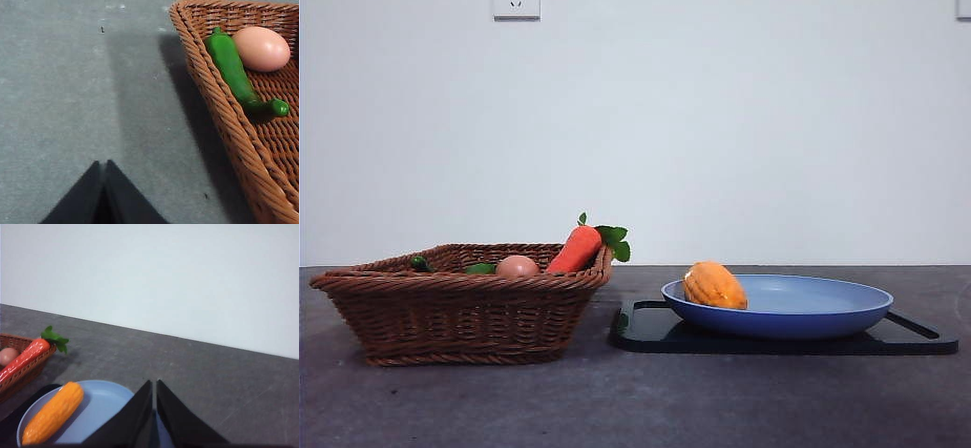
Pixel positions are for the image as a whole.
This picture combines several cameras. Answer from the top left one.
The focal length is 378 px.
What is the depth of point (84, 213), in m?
0.087
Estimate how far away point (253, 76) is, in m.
0.386
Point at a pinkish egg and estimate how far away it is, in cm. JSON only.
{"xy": [261, 48], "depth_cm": 37.2}
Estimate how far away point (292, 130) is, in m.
0.317
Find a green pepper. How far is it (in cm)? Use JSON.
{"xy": [238, 72], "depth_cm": 34.1}
